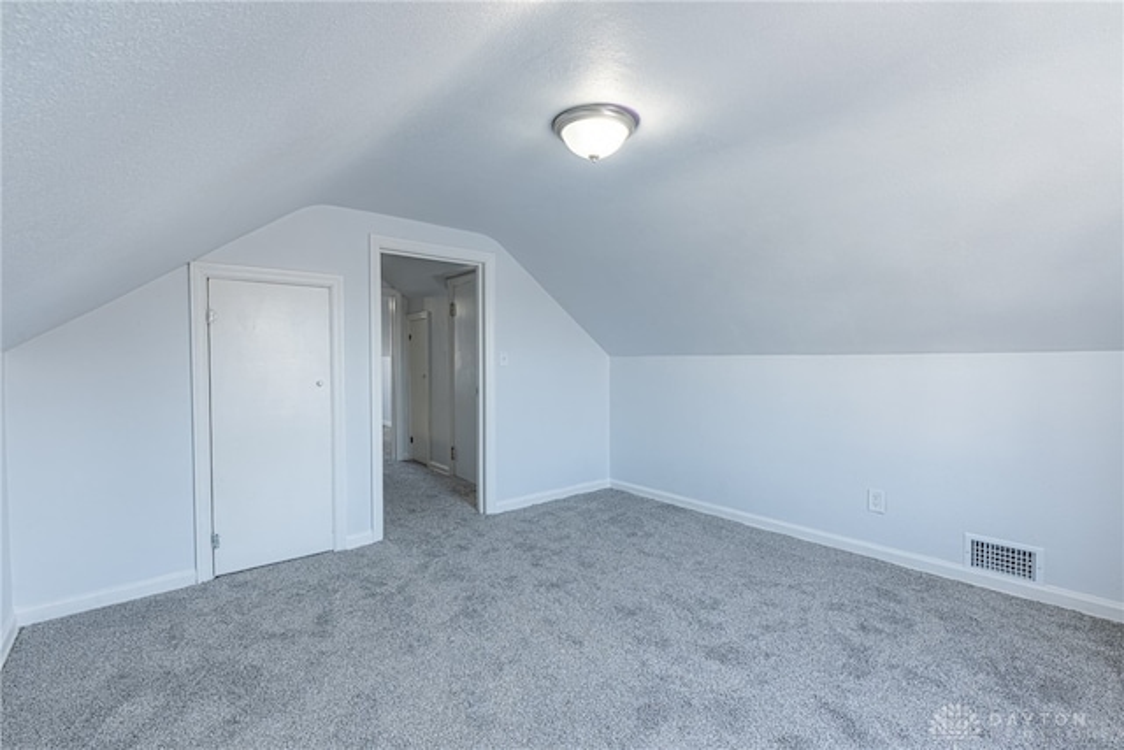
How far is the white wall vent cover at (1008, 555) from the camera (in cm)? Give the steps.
Endpoints: (965, 549), (1041, 566)
Physical span ≈ 38.7 cm
Span in pixels = √((1041 − 965)² + (566 − 549)²) = 78 px
Focal length ≈ 540 px
Depth = focal length × physical span ÷ span in pixels = 540 × 38.7 ÷ 78 = 267.9 cm
